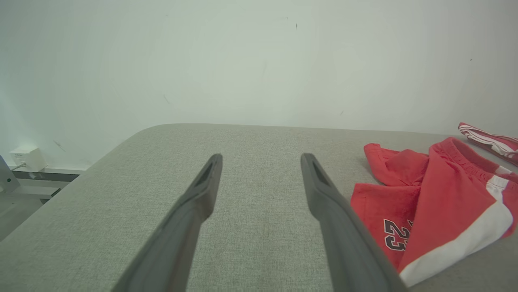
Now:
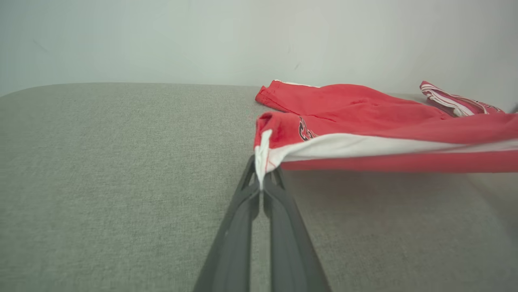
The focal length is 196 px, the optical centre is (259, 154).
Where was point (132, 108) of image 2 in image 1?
[228, 137]
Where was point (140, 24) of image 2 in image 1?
[229, 87]
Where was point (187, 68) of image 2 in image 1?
[256, 115]
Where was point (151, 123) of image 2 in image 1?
[241, 146]
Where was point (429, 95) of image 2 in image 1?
[467, 135]
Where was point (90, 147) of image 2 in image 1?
[209, 156]
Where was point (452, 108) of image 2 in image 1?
[490, 145]
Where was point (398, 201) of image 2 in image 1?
hidden
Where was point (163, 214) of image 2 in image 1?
[254, 191]
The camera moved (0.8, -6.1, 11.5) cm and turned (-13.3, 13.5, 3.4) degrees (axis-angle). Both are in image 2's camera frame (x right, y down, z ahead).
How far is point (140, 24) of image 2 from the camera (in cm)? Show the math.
Same point in image 1: (229, 87)
Lens distortion: too large to triangulate
Estimated depth ≈ 40.5 cm
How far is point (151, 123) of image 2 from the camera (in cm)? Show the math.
Same point in image 1: (241, 146)
Lens distortion: small
With the camera's turn undone = (241, 146) rotated by (13.3, -13.5, -3.4) degrees = (189, 100)
Shift in x = 189 − 151 = 38 px
Pixels from centre = 189 − 259 = -70 px
Depth = (focal length × move right − pixels from centre × move ahead) ÷ shift = (196 × 0.8 − (-70) × 11.5) ÷ 38 = (156.8 − (-805)) ÷ 38 = 961.8 ÷ 38 = 25.3 cm
